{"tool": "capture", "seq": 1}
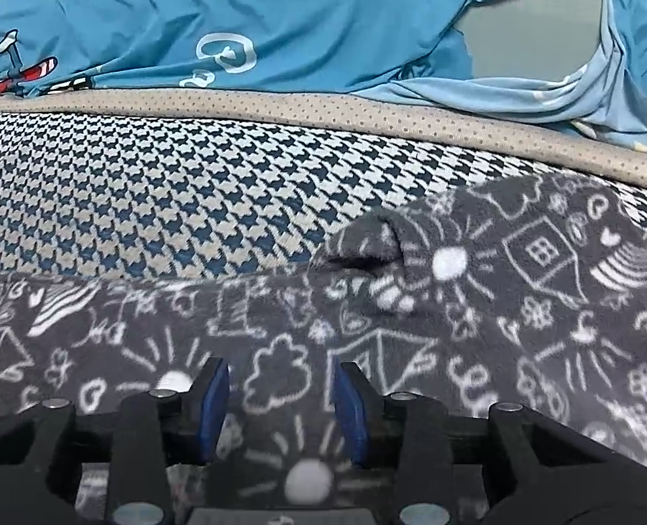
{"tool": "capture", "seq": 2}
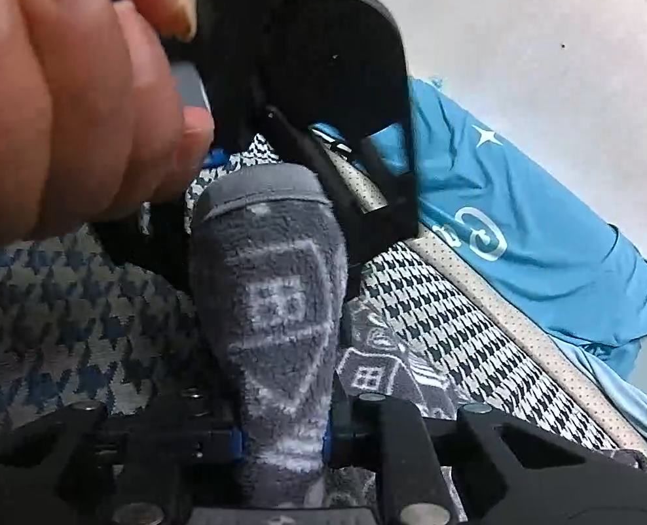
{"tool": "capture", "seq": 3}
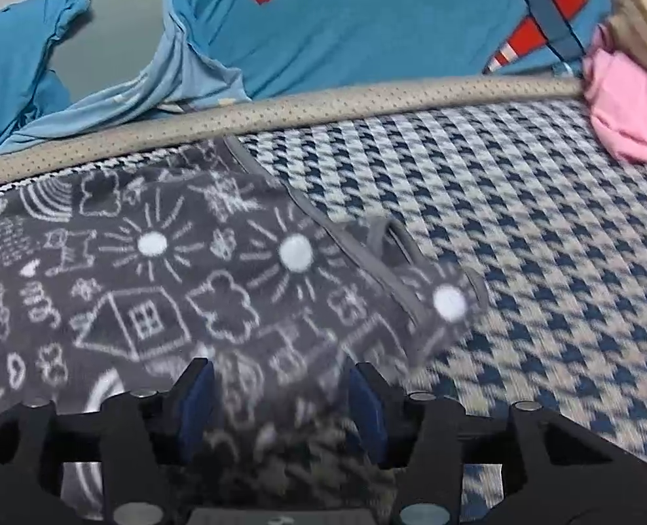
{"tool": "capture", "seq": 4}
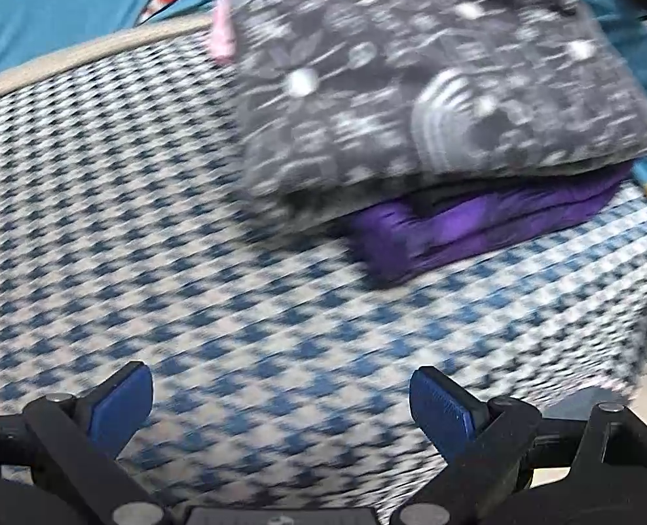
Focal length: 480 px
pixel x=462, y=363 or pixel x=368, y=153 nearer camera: pixel x=368, y=153
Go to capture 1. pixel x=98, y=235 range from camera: 330 millimeters
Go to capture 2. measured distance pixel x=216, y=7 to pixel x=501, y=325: 473 millimeters
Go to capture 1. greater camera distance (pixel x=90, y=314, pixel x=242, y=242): pixel x=242, y=242
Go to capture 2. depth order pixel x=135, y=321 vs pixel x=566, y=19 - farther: pixel x=566, y=19
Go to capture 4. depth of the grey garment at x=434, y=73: 239 millimeters
